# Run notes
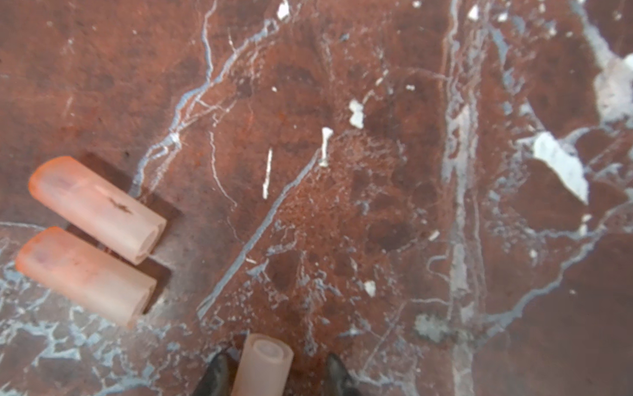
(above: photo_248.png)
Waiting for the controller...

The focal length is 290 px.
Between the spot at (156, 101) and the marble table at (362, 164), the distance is 0.072 metres.
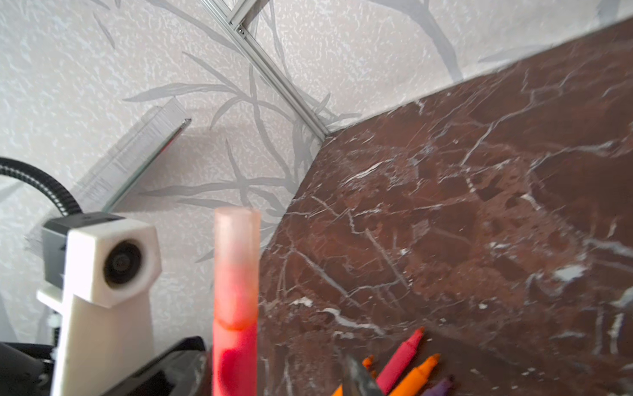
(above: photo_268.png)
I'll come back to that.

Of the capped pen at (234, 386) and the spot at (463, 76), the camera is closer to the capped pen at (234, 386).
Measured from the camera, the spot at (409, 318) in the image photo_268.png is 0.377 metres away.
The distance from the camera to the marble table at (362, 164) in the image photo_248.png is 0.103 metres.
